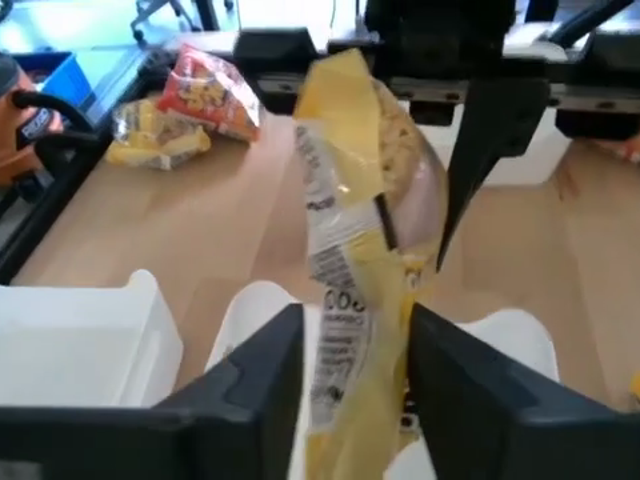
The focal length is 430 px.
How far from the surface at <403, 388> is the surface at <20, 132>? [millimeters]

approx. 2088 millimeters

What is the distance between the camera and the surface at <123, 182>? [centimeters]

approx. 50.0 centimeters

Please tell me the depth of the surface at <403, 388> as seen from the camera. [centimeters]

approx. 9.8 centimeters

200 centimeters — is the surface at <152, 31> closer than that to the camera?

no

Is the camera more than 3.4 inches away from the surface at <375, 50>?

yes

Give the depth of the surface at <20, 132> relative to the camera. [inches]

approx. 67.5 inches

